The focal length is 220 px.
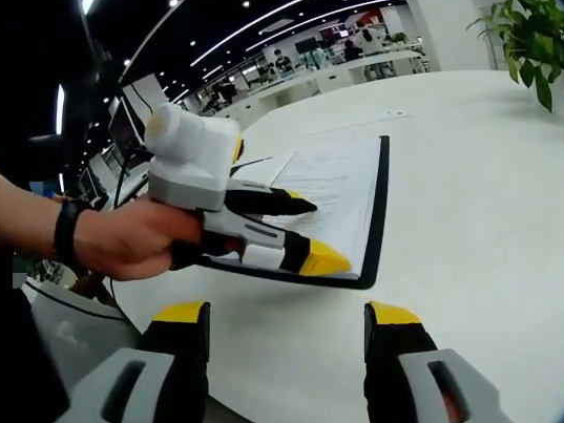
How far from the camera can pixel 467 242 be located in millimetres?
156

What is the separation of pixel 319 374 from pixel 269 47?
21.022 ft

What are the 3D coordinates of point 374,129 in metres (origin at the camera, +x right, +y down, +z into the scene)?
(0.200, -0.178, 0.429)

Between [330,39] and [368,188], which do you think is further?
[330,39]

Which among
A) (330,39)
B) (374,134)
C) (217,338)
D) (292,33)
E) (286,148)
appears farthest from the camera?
(292,33)

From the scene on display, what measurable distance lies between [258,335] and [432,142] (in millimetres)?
383

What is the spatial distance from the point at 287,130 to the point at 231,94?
179.69 inches

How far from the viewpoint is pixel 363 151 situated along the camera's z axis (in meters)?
0.358

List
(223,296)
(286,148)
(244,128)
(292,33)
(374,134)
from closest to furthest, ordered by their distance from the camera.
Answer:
(223,296) → (374,134) → (286,148) → (244,128) → (292,33)

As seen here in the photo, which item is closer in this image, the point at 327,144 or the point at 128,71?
the point at 327,144

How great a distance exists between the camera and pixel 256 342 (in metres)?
0.183

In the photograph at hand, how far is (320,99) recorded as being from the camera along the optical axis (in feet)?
3.013

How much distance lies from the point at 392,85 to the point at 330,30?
4587mm

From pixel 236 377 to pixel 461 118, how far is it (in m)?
0.565

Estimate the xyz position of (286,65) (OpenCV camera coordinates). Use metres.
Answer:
(0.106, -3.741, 4.812)

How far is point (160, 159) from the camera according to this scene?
0.142 meters

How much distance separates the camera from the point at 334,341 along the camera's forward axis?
0.510 feet

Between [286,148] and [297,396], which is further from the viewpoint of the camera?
[286,148]

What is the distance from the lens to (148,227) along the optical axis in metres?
0.150

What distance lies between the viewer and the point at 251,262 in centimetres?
16.9

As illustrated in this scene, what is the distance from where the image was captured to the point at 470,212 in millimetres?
177

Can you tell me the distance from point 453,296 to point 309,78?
2664 mm

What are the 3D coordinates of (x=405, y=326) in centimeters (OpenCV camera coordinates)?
(5.2, 4.9, 7.4)
